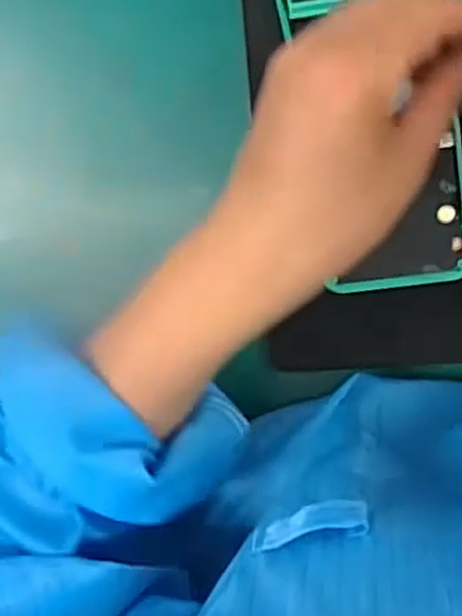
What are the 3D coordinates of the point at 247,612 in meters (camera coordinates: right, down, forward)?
(0.006, 0.086, 0.235)

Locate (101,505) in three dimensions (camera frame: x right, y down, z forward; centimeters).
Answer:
(-4.6, 7.0, 30.0)

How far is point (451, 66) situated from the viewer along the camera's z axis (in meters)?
0.276

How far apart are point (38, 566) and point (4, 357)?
8.0 centimetres

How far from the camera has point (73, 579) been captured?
0.306 meters

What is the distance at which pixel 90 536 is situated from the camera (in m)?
0.327

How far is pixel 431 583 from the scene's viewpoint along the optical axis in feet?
0.761

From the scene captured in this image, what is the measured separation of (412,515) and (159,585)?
108 mm

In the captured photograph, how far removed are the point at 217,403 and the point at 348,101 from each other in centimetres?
15.5

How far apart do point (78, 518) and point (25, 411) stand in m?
0.047

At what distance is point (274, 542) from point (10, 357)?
134 millimetres

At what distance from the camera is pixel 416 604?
22.7 cm

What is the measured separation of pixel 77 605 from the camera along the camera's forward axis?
0.969 ft

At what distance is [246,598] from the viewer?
0.786ft

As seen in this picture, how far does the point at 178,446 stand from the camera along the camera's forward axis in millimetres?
321

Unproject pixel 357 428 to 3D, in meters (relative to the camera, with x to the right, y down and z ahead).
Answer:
(0.054, 0.049, 0.325)

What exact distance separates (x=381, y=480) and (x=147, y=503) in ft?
0.290

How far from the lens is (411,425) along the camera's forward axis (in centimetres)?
32.7
